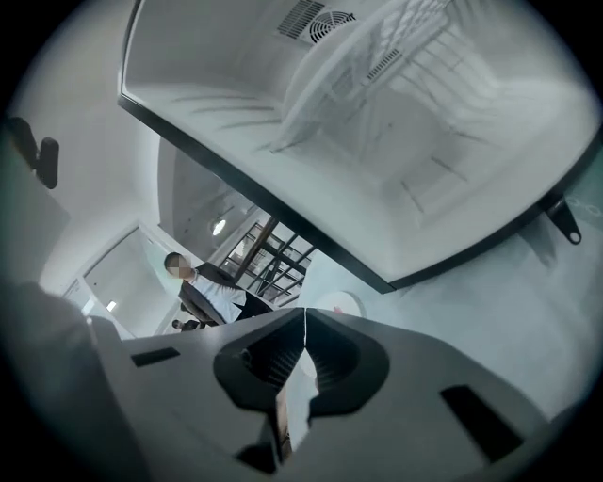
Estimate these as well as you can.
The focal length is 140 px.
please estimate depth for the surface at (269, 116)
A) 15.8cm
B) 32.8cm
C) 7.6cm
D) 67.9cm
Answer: A)
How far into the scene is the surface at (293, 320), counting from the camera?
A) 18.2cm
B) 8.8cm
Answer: B)
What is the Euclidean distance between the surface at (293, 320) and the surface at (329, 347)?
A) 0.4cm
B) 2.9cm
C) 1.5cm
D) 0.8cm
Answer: B)
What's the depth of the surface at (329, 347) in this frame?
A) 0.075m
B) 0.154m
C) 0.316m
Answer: A)
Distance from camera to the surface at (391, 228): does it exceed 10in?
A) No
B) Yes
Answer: A)
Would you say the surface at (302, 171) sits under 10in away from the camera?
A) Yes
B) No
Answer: A)
